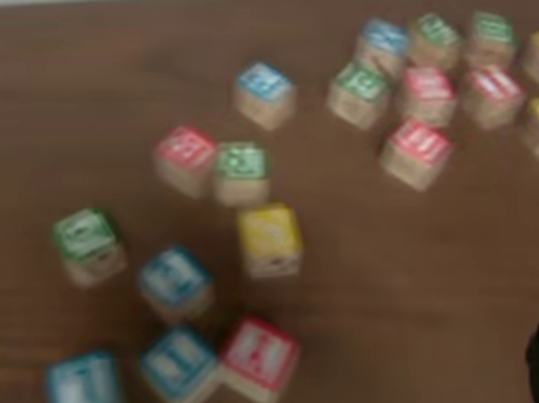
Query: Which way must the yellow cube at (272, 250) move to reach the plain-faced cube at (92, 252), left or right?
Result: left
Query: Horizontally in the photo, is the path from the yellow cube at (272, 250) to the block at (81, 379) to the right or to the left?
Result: left
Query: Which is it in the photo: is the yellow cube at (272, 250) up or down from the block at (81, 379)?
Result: up
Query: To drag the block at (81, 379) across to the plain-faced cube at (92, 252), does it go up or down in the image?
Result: up
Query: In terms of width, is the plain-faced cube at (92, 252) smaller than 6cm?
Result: yes
